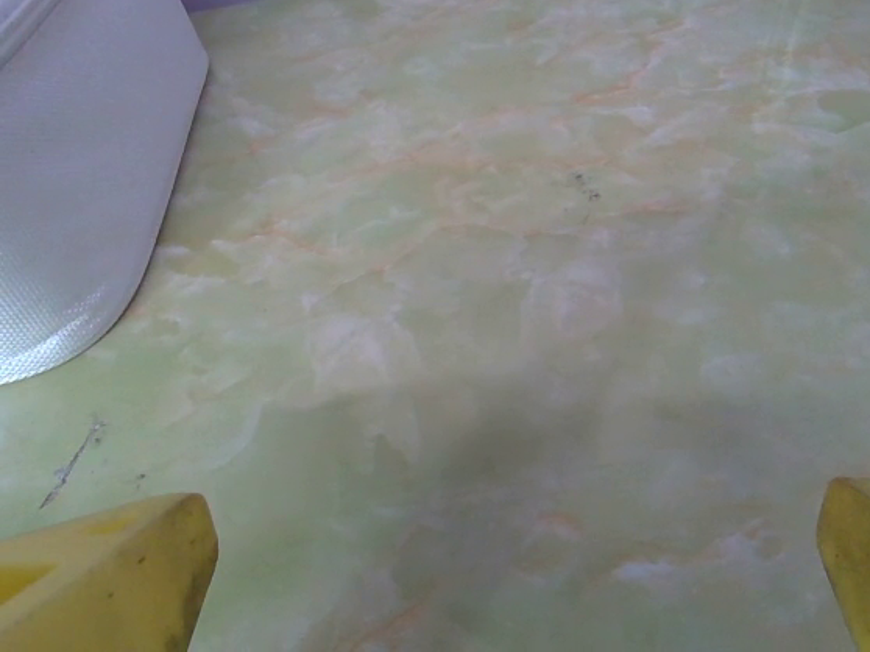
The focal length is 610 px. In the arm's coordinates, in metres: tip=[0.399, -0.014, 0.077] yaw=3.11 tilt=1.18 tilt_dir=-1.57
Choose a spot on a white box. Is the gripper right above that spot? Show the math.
White box: pixel (102, 52)
Where the gripper would land: (538, 626)
Gap right in the picture ≈ -0.144 m
Gap up in the picture ≈ 0.170 m
Picture right, in the arm's axes = (cos(yaw), sin(yaw)) = (cos(3.11), sin(3.11)) = (-1.000, 0.032)
Picture up, in the arm's axes = (-sin(yaw), cos(yaw)) = (-0.032, -1.000)
Move = gap right * picture right + gap up * picture up = -0.144 * (-1.000, 0.032) + 0.170 * (-0.032, -1.000) = (0.139, -0.175) m
Goal = tip + move = (0.399, -0.014) + (0.139, -0.175) = (0.538, -0.189) m
Distance to move = sqrt(0.139^2 + (-0.175)^2) = 0.223 m
Lined up (within 0.02 m)? 0.223 >= 0.02, so no
